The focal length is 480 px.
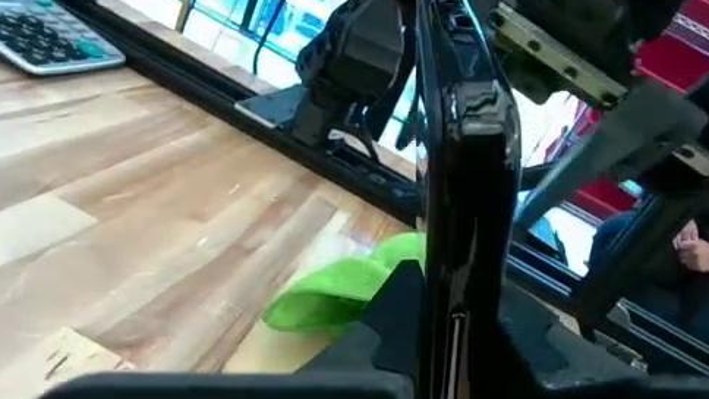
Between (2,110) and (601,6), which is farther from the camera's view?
(2,110)

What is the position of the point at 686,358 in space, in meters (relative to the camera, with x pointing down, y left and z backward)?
(0.191, -0.398, -0.527)

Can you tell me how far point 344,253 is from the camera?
444mm

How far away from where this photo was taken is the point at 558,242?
62.8 centimetres

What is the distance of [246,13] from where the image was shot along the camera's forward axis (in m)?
3.289

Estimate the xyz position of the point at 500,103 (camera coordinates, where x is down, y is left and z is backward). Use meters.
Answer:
(-0.013, -0.020, -0.065)

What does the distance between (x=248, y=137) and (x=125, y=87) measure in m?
0.132

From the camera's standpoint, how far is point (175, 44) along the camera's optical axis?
2.099ft

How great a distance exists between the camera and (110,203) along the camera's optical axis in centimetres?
36.5

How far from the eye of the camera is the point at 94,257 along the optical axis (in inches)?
12.51

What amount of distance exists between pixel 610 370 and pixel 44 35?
57.6cm

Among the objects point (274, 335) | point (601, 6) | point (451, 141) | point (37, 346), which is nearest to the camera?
point (451, 141)

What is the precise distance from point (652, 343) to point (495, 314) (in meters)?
0.570

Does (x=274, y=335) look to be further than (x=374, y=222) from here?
No

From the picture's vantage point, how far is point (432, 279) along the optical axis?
7.2cm

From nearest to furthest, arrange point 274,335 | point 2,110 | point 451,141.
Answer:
1. point 451,141
2. point 274,335
3. point 2,110

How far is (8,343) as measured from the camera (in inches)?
9.85

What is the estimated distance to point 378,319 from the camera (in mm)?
75

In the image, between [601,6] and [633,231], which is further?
[633,231]

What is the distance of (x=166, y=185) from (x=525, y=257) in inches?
16.23

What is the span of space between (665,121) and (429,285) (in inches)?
6.82

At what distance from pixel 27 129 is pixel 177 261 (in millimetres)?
170

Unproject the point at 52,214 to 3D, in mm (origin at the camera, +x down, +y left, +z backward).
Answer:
(10, 199, -332)
